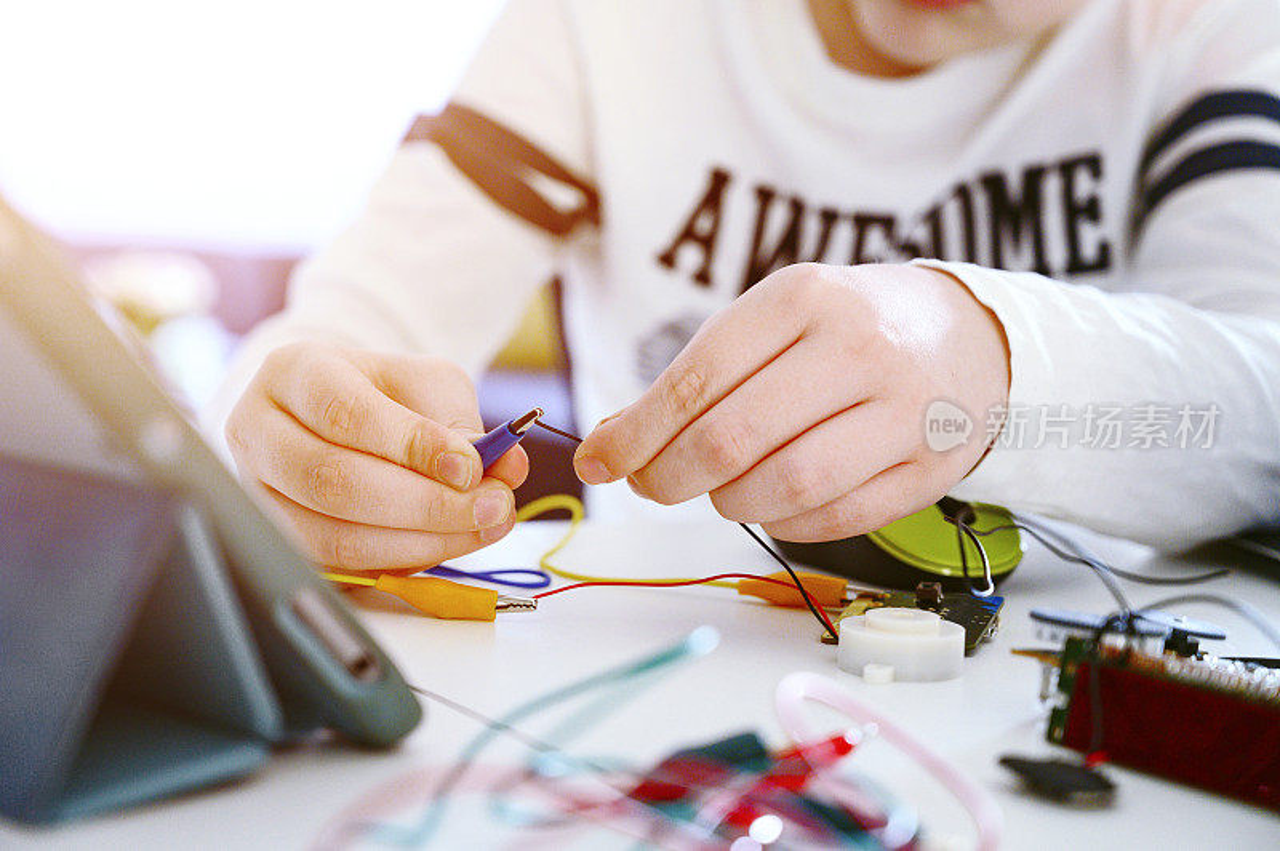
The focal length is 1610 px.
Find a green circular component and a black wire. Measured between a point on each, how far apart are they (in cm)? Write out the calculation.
Green circular component: pixel (941, 544), depth ≈ 47.4 cm
Black wire: pixel (748, 528), depth ≈ 46.7 cm
Gap in the image plane ≈ 5.8 cm
Depth gap = 47.4 − 46.7 = 0.7 cm
Total distance = √(gap in the image plane² + depth gap²) = √(5.8² + 0.7²) = 5.8 cm
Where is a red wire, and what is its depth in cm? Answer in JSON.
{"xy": [661, 586], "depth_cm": 47.8}
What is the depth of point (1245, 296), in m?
0.588
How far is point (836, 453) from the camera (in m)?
0.421
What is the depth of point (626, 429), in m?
0.422
